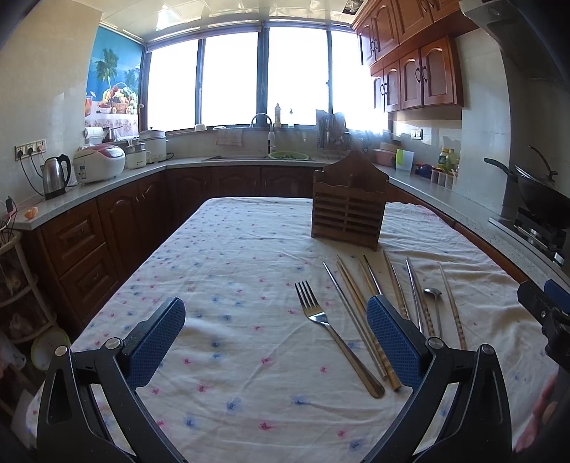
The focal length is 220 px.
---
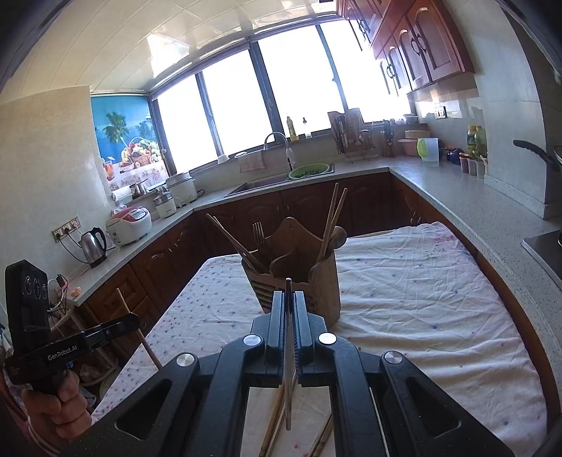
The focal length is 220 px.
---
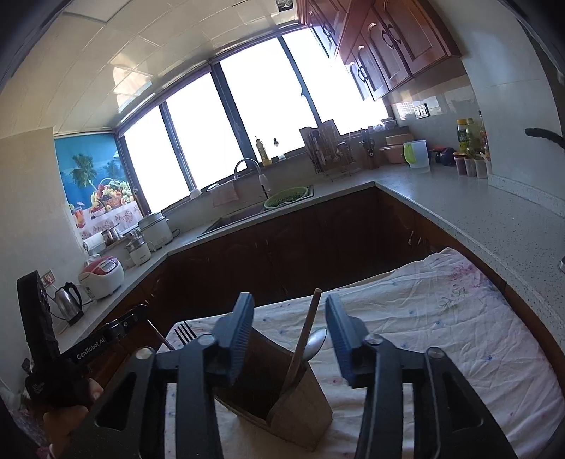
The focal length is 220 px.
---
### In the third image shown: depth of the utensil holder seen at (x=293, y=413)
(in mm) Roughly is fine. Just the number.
147

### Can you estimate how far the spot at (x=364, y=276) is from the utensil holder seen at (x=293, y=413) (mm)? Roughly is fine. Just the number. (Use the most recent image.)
1252

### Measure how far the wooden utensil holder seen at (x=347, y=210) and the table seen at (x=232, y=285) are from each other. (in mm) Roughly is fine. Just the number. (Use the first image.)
253

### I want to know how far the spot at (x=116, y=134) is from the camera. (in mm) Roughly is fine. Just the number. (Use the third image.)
1668

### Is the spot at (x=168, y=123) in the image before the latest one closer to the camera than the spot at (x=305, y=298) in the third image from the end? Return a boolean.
False

